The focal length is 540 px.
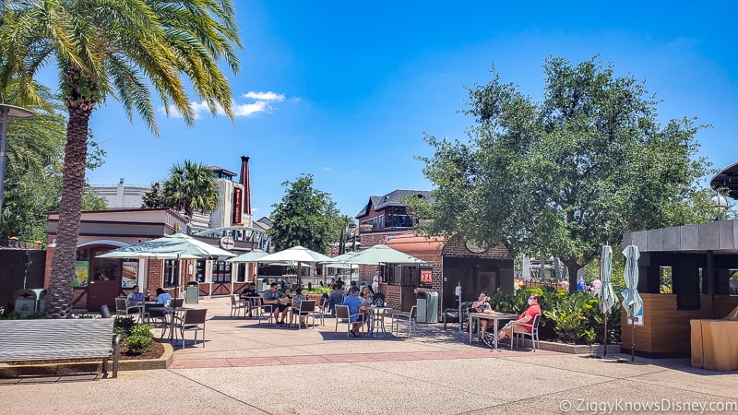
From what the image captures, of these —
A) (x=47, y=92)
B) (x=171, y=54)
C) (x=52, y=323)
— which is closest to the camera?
(x=52, y=323)

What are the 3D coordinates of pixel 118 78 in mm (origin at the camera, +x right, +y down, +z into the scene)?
(-6174, -3172, 13375)

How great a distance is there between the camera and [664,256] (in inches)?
465

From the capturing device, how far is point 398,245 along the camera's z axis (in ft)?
70.0

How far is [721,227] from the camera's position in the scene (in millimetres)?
9711

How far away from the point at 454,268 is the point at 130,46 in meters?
12.3

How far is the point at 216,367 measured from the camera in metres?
9.23

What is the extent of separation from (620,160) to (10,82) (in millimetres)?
15042

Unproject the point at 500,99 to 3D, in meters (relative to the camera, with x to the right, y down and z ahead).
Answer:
(3.66, -3.02, 15.09)

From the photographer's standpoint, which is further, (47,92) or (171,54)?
(47,92)

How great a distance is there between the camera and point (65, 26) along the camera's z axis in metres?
9.66

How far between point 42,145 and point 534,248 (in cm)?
1890

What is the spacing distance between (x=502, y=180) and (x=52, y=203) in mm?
28376

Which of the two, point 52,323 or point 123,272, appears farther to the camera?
point 123,272

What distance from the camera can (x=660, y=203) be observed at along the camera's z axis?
1308 cm

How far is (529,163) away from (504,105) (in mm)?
2809

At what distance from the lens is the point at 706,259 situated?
39.8ft

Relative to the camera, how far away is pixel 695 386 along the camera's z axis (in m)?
8.44

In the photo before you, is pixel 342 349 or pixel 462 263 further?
pixel 462 263

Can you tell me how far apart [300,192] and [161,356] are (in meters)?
24.2

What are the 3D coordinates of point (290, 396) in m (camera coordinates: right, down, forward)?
(-1.07, 2.55, 7.35)

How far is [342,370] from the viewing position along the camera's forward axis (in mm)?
9273

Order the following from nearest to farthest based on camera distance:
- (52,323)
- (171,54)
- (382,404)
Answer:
(382,404) → (52,323) → (171,54)
